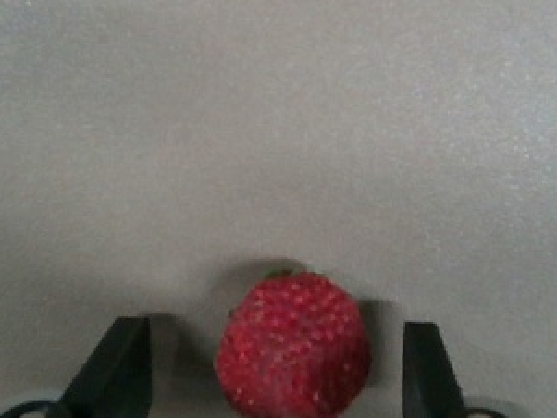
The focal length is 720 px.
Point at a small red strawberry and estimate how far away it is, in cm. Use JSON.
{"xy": [295, 350], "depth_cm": 13.8}
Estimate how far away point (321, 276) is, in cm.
15.3
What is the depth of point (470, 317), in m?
0.161
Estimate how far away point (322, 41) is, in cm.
15.6
